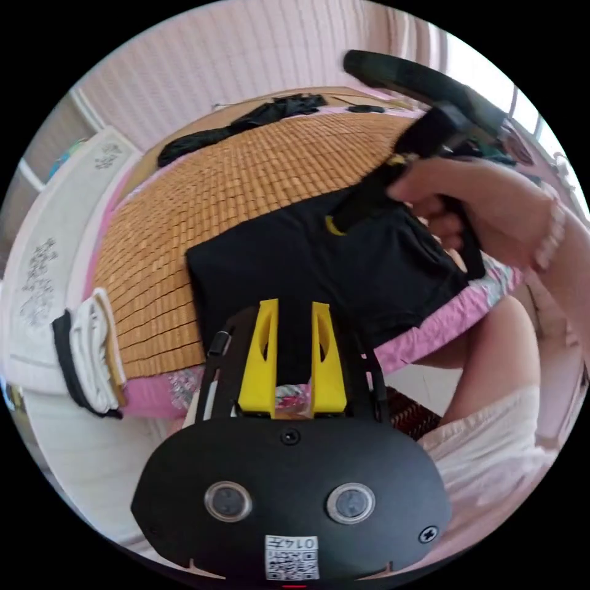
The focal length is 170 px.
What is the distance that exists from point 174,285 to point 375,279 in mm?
433

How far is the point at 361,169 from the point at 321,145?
0.187m

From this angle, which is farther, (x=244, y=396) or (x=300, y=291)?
(x=300, y=291)

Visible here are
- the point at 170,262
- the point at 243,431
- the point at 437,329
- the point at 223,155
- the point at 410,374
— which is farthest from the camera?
the point at 410,374

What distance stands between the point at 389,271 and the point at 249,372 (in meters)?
0.297

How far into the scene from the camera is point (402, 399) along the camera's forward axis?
1.521 feet

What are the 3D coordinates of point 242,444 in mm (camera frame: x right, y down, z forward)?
(-17, 46, 42)

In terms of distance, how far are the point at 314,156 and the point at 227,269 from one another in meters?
0.447

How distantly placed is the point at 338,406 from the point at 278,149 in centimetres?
69.3

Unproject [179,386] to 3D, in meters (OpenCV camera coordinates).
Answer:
(-0.251, 0.184, 0.291)

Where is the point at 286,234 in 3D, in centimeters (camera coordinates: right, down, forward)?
(-2.2, -13.2, 33.1)

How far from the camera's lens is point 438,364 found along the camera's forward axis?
0.456 m

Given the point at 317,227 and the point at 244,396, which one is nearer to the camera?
the point at 244,396

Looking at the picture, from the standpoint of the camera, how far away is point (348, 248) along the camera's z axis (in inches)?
12.08

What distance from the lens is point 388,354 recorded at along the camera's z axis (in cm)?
27.1

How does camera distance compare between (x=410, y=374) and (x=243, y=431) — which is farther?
(x=410, y=374)

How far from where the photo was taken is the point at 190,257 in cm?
31.8

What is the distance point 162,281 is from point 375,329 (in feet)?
1.599

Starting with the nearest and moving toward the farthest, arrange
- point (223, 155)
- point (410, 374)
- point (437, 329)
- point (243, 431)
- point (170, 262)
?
point (243, 431)
point (437, 329)
point (170, 262)
point (223, 155)
point (410, 374)

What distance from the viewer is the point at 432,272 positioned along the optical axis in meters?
0.270

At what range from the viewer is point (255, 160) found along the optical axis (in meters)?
0.452

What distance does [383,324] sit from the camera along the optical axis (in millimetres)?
263

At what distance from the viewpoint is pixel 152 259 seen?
39.3 cm
